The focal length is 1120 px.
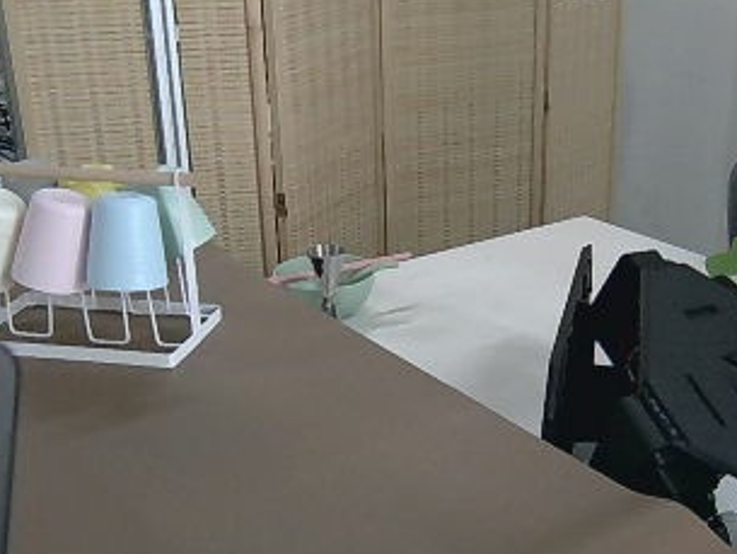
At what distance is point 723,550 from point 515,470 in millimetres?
181

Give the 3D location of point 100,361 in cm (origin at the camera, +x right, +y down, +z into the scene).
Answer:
(-26.1, 8.4, 110.7)

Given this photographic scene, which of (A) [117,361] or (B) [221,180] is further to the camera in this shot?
(B) [221,180]

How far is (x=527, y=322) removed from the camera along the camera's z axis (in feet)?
4.633

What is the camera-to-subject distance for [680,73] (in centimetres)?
308.3

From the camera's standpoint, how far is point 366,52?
2.170 metres

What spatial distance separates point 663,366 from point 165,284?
1.567 feet

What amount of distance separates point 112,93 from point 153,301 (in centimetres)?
74.9

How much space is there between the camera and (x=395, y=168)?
2.295 metres

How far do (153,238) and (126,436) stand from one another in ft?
0.677

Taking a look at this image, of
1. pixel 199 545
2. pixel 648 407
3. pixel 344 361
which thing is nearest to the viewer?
pixel 199 545

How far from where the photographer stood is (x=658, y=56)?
312.4 centimetres

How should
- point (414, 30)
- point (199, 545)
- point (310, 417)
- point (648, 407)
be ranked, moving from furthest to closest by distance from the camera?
1. point (414, 30)
2. point (310, 417)
3. point (648, 407)
4. point (199, 545)

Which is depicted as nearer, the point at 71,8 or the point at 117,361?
the point at 117,361

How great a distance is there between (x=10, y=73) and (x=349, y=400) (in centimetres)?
104.4

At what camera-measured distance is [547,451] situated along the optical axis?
0.905 metres

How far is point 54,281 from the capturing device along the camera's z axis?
3.502ft

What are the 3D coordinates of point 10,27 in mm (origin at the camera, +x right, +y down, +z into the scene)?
(-539, -374, 1769)

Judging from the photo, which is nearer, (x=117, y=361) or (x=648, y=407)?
(x=648, y=407)

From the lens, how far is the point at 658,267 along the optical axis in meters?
1.044

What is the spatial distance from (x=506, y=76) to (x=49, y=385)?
1.549m

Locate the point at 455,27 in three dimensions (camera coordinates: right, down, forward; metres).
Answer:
(0.176, -0.497, 2.285)

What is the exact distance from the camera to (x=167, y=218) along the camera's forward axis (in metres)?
1.110
